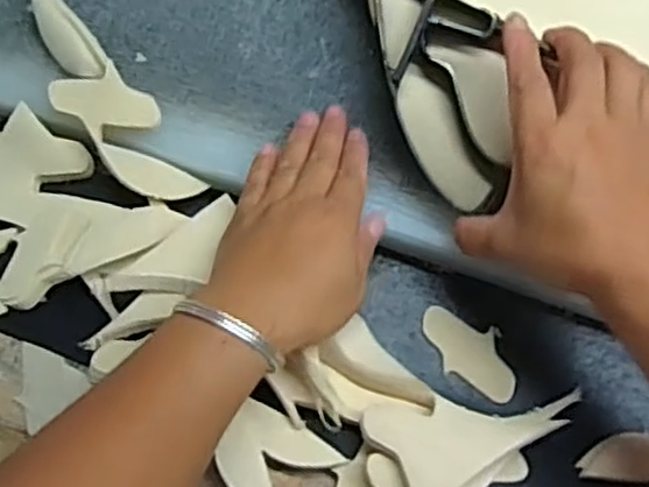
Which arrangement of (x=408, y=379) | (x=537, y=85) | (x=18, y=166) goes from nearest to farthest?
1. (x=537, y=85)
2. (x=408, y=379)
3. (x=18, y=166)

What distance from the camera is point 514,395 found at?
492mm

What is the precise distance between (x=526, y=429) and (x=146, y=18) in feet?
1.189

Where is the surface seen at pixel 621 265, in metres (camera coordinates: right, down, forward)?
(0.143, 0.010, 0.388)

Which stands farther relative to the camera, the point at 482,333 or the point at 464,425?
the point at 482,333

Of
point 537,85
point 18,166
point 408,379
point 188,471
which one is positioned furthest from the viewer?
point 18,166

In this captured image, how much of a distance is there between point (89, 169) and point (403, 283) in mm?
225

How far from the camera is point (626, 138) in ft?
1.350

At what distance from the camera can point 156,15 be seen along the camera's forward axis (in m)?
0.536

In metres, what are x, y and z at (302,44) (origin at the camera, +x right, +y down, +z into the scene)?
(-0.015, -0.134, 0.530)

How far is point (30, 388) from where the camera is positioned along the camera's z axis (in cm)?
46.9

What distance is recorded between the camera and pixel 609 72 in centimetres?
42.2

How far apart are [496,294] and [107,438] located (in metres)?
0.274

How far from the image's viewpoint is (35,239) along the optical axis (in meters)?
0.500

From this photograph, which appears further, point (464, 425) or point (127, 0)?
point (127, 0)

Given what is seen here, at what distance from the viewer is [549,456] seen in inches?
18.78

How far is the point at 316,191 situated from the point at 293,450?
0.151 m

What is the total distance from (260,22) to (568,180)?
0.243 meters

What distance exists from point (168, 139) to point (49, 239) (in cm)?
10.0

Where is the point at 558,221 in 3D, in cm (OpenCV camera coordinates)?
(11.8, -1.1, 40.2)

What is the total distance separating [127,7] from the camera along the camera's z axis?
53.7cm

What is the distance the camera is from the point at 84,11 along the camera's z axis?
53.3cm

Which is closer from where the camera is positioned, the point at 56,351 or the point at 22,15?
the point at 56,351
